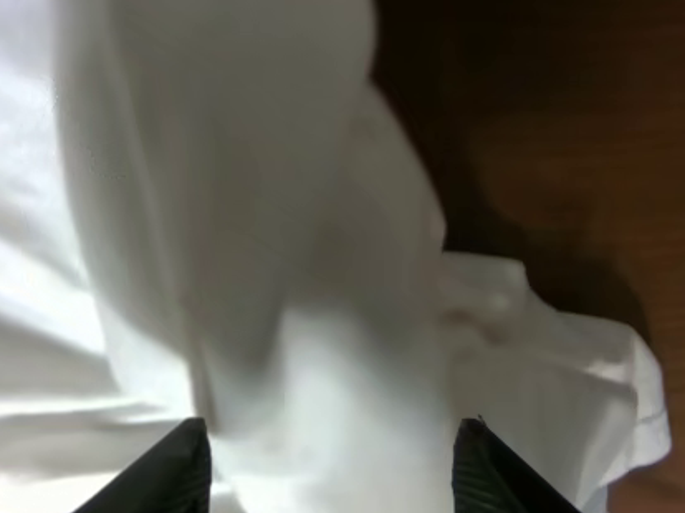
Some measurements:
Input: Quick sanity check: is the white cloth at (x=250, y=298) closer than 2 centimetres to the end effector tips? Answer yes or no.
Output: no
